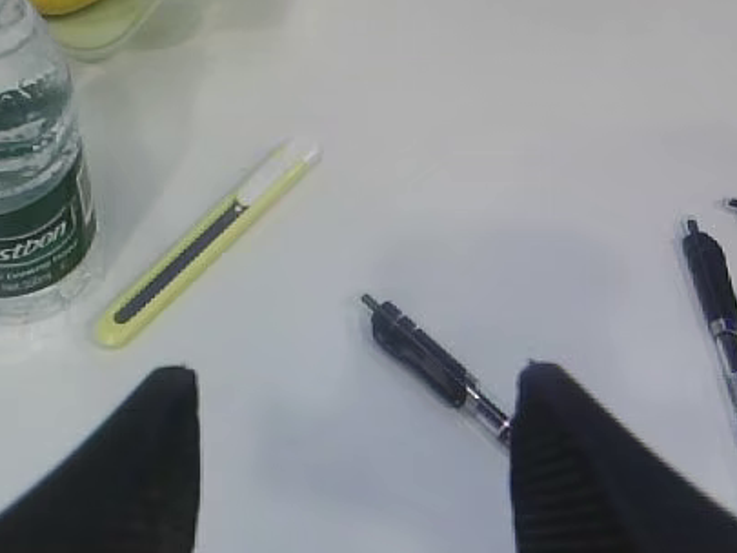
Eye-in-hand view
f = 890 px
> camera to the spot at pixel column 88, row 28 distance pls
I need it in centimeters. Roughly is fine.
About 42 centimeters.
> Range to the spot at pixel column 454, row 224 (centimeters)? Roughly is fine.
About 40 centimeters.
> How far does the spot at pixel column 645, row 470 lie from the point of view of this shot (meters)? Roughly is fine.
About 0.09 meters.
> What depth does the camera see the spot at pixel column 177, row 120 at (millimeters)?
About 409 millimeters.
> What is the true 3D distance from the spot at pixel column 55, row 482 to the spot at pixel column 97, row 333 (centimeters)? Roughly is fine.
About 27 centimeters.
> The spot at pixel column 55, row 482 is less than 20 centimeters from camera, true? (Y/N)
Y.
